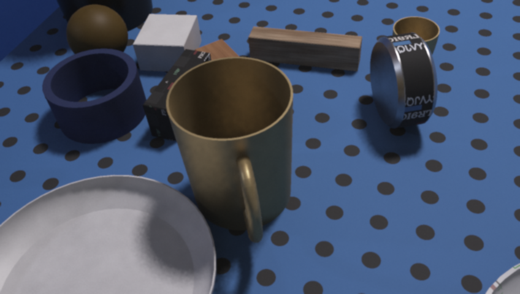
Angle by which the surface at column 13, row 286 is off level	0°
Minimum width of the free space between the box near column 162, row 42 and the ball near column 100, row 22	0.6 in
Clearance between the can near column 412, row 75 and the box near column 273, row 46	1.3 in
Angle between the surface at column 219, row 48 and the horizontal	0°
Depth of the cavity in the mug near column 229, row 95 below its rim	4.0 in
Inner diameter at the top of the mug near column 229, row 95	3.5 in
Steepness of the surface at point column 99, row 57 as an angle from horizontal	90°
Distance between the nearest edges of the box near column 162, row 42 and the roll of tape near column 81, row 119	1.1 in
